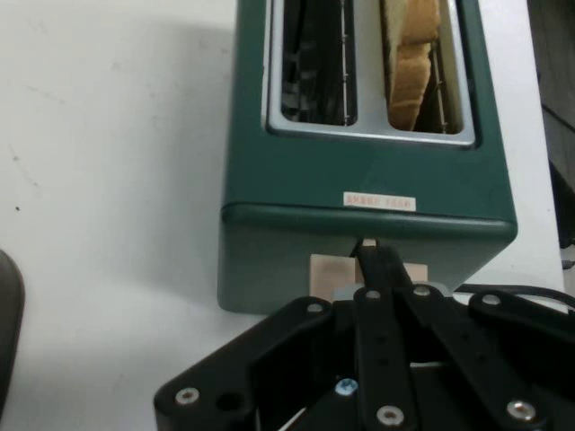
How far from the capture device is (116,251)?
0.364 m

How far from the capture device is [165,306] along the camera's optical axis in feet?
1.156

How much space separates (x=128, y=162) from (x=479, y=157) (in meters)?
0.252

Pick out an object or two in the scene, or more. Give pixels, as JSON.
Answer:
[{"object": "beige lever", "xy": [334, 274]}]

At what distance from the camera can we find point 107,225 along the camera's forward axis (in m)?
0.371

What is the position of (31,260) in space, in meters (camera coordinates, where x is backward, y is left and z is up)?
(-0.355, 0.166, -0.030)

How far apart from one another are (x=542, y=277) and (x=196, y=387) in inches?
13.69

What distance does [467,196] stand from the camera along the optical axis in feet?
0.751

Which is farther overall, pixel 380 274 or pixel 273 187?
pixel 273 187

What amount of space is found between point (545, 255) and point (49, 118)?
0.377 m

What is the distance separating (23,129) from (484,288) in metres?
0.344

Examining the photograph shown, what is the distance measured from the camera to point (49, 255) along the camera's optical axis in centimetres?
35.8

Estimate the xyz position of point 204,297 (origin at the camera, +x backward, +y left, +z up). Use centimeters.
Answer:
(-35.8, 5.5, -5.5)

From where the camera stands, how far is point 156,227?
375 millimetres

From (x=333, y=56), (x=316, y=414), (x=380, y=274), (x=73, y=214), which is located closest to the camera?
(x=316, y=414)

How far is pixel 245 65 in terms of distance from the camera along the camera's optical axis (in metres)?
0.250

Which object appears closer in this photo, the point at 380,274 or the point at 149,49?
the point at 380,274

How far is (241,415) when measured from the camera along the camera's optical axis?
0.101 m
